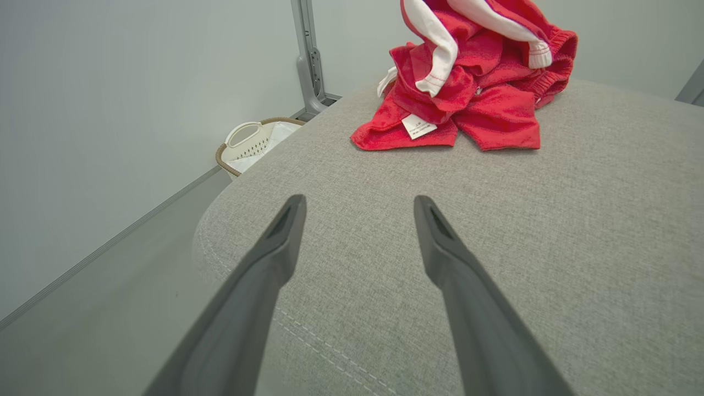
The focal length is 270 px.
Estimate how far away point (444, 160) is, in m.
0.244
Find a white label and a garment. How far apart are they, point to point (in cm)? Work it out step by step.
White label: pixel (418, 125), depth ≈ 25.7 cm
Garment: pixel (473, 82), depth ≈ 24.7 cm
Gap across the image ≈ 6.2 cm
Depth gap = 25.7 − 24.7 = 1.0 cm
Distance = √(gap across the image² + depth gap²) = √(6.2² + 1.0²) = 6.3 cm
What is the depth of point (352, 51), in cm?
83.5
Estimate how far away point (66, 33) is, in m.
0.384
